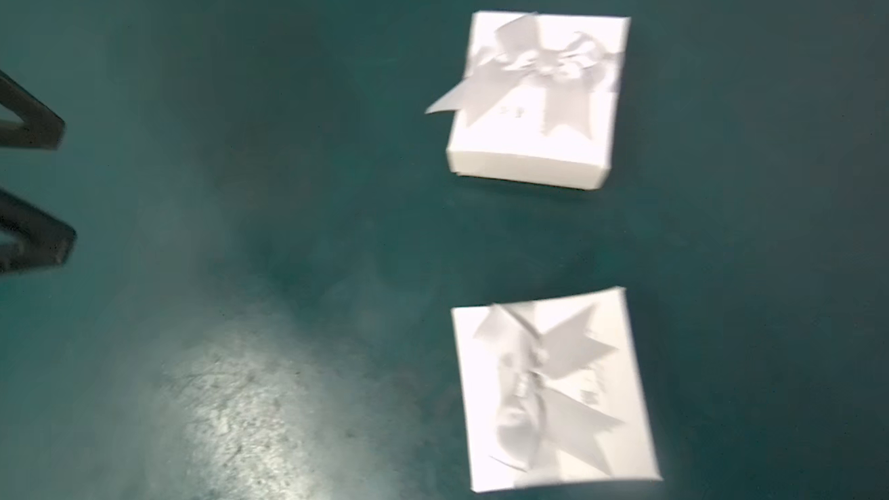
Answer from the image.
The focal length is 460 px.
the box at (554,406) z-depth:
8.0 in
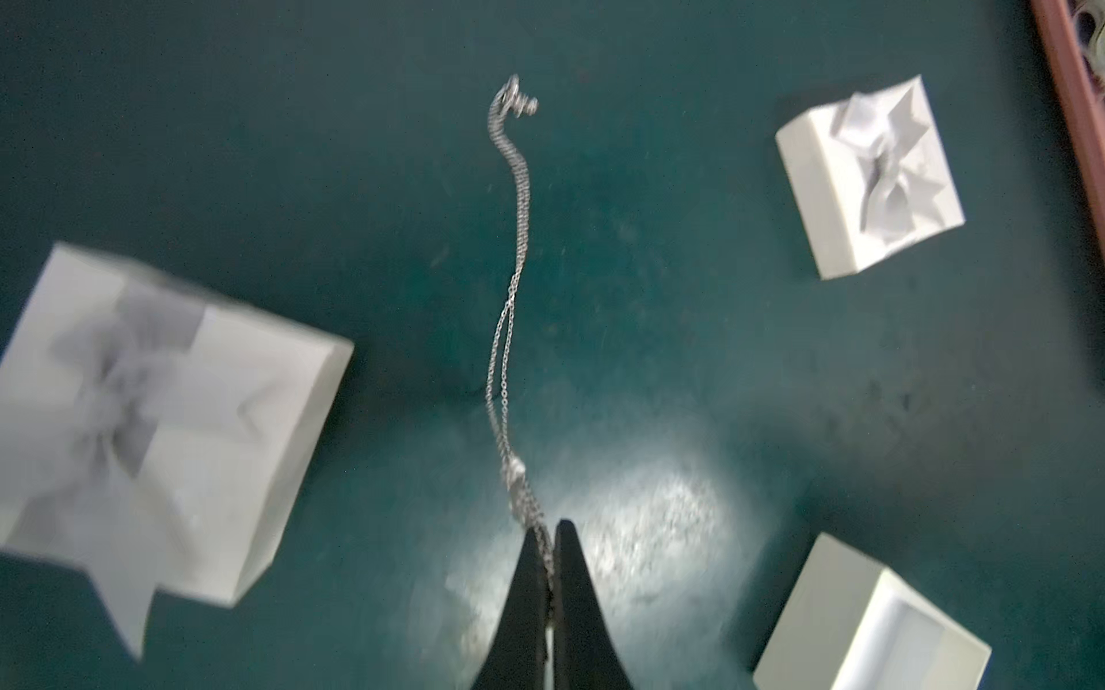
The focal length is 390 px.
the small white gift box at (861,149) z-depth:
7.0 in
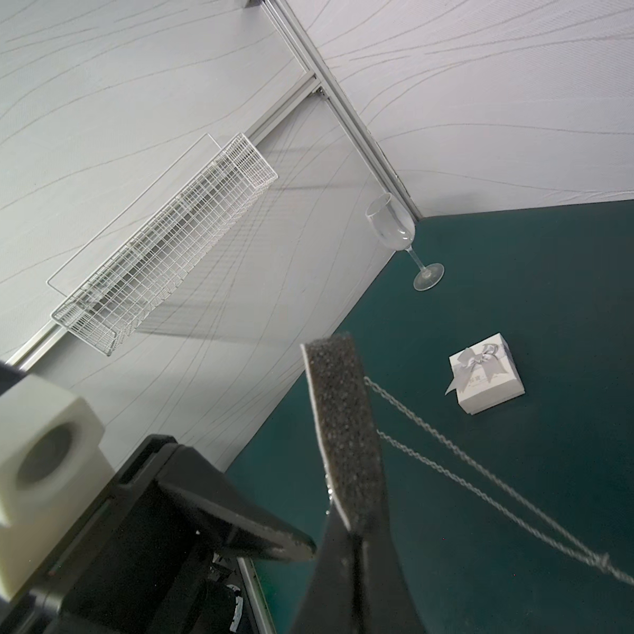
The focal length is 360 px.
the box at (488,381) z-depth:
17.2 in
